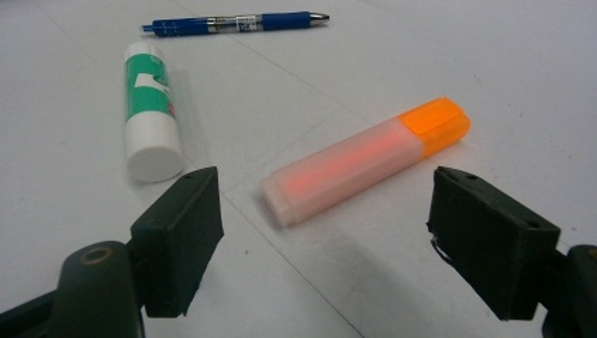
1. I'm curious how wide the orange highlighter at (x=366, y=161) is. I need it in cm. No need to be exact. Answer in JSON.
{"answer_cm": 3}
2. Tell me: the glue stick at (x=149, y=111) or the blue pen at (x=235, y=23), which is nearer the camera? Answer in JSON.
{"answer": "glue stick"}
